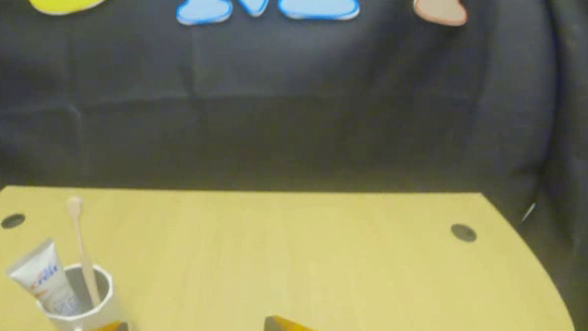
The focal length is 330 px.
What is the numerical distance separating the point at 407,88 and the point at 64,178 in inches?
33.30

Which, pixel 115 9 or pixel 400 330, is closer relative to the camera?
pixel 400 330

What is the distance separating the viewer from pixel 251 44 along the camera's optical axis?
58.0cm

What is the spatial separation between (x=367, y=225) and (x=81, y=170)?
2.218 ft

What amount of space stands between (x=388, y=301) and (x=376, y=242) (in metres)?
0.136

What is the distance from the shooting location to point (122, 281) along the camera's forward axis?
372 mm

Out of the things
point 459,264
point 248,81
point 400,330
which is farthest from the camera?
point 248,81

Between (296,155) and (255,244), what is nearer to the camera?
(255,244)

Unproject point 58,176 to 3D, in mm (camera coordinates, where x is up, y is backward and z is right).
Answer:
(-14, -698, -607)

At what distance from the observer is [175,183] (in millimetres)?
697

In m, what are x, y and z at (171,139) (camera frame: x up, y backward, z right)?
(0.069, -0.657, -0.253)

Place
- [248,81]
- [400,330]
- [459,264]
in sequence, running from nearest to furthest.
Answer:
[400,330] < [459,264] < [248,81]

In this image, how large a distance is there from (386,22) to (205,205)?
0.535 metres

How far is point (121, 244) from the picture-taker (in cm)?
44.9

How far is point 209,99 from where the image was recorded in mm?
621

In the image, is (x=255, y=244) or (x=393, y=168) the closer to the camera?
(x=255, y=244)

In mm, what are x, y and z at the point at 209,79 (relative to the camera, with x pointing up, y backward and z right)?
(193, -605, -152)

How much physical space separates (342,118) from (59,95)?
0.637 meters

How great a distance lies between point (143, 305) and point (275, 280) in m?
0.180

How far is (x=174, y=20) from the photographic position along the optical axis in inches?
22.30

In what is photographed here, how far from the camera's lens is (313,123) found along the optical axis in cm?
64.0

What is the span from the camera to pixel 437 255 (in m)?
0.488

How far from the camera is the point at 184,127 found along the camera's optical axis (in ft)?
2.116
